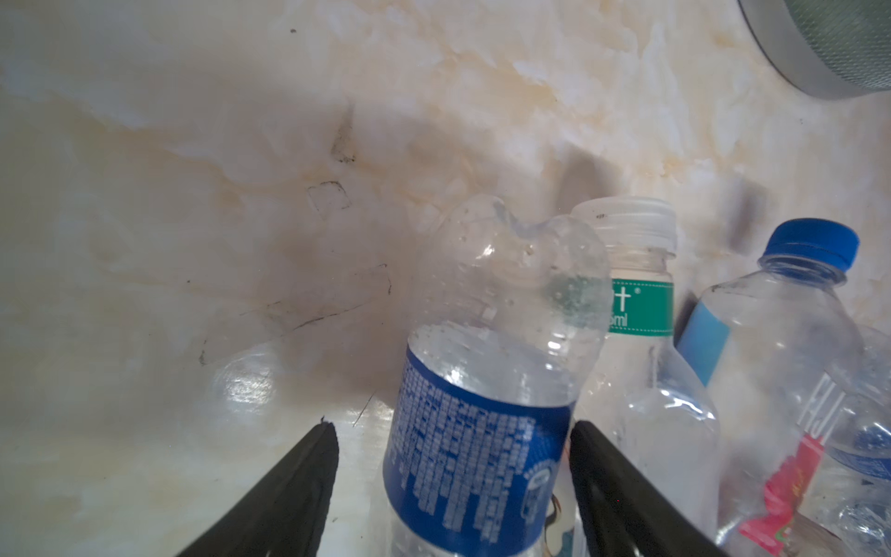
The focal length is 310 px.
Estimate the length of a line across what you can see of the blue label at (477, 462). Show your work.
Real size: about 4.9 cm
Edges: (389, 440), (553, 482)
Size in the image = sqrt((553 - 389)^2 + (482 - 440)^2) = 169 px
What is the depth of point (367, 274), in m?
0.123
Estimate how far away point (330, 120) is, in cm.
11.4
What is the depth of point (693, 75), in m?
0.166
